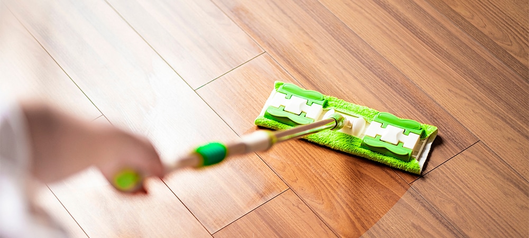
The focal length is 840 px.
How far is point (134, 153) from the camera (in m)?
1.379
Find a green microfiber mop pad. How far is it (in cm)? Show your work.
Location: (353, 140)
Edge pixels: (263, 108), (428, 151)
Size in the image = sqrt((428 - 263)^2 + (151 - 108)^2) = 171 px
Actual size: about 38.8 cm
Distance = focal length * actual size / size in the image = 840 * 38.8 / 171 = 190.6 cm
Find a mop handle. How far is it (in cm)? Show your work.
Location: (230, 149)
Edge pixels: (111, 183), (343, 118)
Size in the image = sqrt((343 - 111)^2 + (183 - 118)^2) = 241 px
Actual size: about 41.5 cm
Distance = focal length * actual size / size in the image = 840 * 41.5 / 241 = 144.6 cm
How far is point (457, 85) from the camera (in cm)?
206.0
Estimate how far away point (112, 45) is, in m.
2.166
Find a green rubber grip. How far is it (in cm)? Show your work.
Location: (212, 153)
Edge pixels: (198, 154), (227, 150)
Size in the image = sqrt((227 - 198)^2 + (154 - 150)^2) = 29 px
Actual size: about 4.8 cm
Distance = focal length * actual size / size in the image = 840 * 4.8 / 29 = 139.0 cm
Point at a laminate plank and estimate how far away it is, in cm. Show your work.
Location: (244, 92)
Edge pixels: (217, 113), (280, 65)
Size in the image = sqrt((280 - 217)^2 + (113 - 65)^2) = 79 px
Actual size: about 19.2 cm
Distance = focal length * actual size / size in the image = 840 * 19.2 / 79 = 204.2 cm
